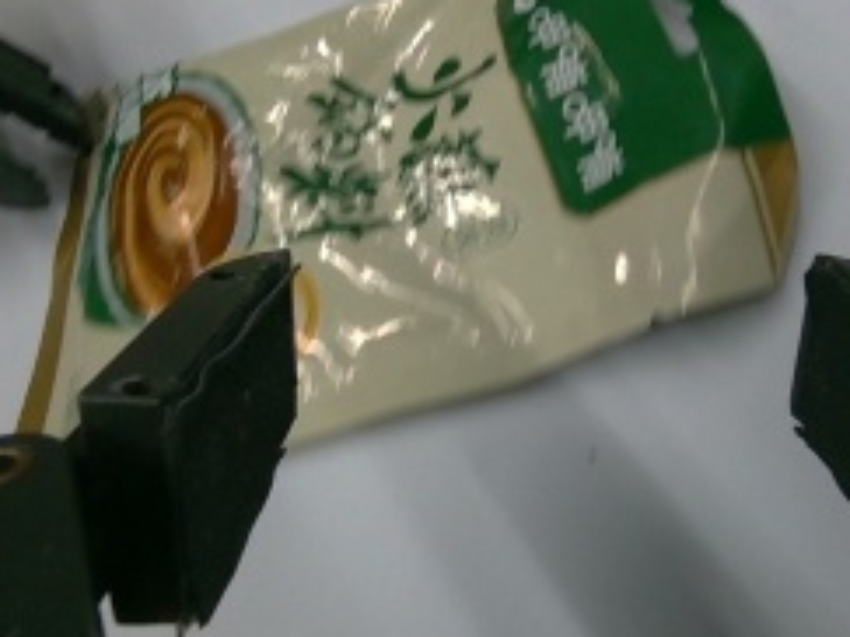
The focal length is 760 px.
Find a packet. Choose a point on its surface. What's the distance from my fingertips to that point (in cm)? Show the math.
Where the fingertips would meet: at (531, 285), depth ≈ 11.2 cm
Packet: at (501, 141), depth ≈ 17.1 cm
Forward = object depth − fingertip depth = 17.1 − 11.2 = 5.9 cm
Right of the fingertips ≈ -0.2 cm
Down from the fingertips ≈ -2.9 cm
Total distance = √(forward² + right² + down²) = √(5.9² + (-0.2)² + (-2.9)²) = 6.6 cm
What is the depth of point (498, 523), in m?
0.140
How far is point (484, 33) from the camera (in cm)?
18.7
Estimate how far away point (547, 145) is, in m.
0.166
